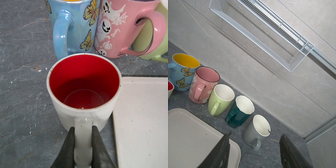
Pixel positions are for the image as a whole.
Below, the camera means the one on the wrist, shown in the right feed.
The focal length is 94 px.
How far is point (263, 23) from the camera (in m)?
0.481
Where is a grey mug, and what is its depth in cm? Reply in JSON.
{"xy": [256, 131], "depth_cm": 32.4}
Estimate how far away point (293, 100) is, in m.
0.597
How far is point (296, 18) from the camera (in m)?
0.444
